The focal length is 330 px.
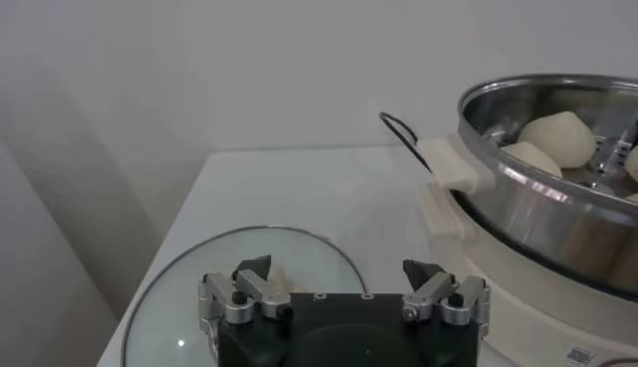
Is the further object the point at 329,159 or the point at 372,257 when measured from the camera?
the point at 329,159

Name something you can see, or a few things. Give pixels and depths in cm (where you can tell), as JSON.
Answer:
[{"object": "round glass lid", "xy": [178, 288]}, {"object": "shiny round stainless-steel steamer", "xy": [558, 224], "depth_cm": 24.2}]

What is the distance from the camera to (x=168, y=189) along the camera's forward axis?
2.479 ft

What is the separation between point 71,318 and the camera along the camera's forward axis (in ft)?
2.089

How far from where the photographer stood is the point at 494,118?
0.393 metres

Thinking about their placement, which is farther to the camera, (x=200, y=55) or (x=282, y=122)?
(x=282, y=122)

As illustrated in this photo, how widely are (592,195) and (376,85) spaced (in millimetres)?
477

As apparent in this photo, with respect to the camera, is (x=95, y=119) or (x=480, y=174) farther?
(x=95, y=119)

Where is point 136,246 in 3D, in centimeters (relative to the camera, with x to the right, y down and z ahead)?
(-48.3, 16.1, 85.1)

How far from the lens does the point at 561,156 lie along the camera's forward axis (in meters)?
0.352

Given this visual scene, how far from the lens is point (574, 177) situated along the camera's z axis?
35.4 centimetres

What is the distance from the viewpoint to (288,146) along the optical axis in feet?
2.332

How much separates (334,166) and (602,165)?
16.30 inches

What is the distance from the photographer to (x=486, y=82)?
1.261 ft

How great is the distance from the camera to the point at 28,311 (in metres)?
0.545

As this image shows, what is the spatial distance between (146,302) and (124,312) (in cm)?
76.5

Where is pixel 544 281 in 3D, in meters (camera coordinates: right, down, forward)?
(0.185, 0.080, 0.268)

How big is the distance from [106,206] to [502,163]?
83.7 cm
